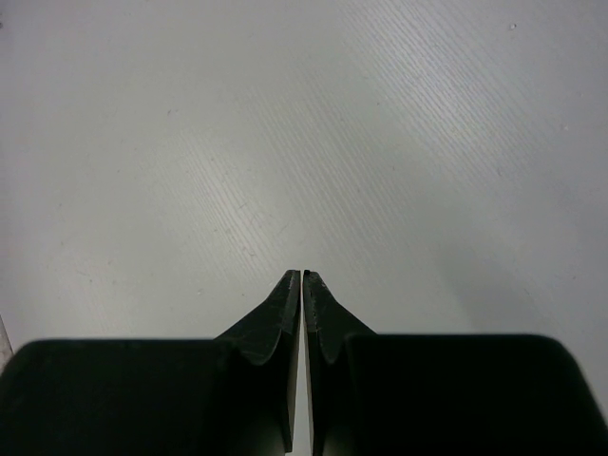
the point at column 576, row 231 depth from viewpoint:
0.196 m
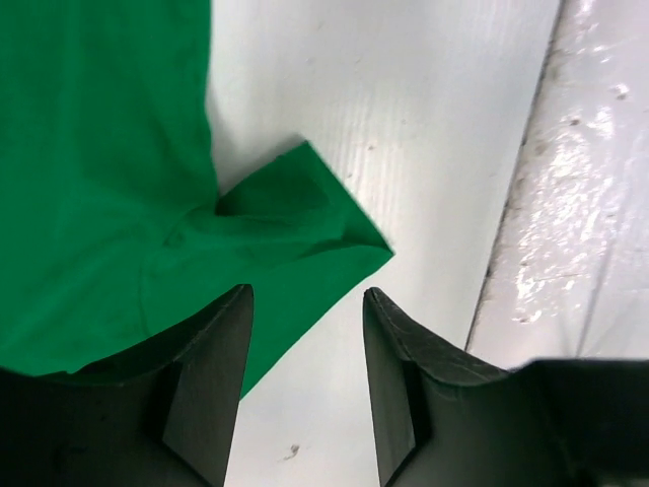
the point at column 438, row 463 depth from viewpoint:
0.063 m
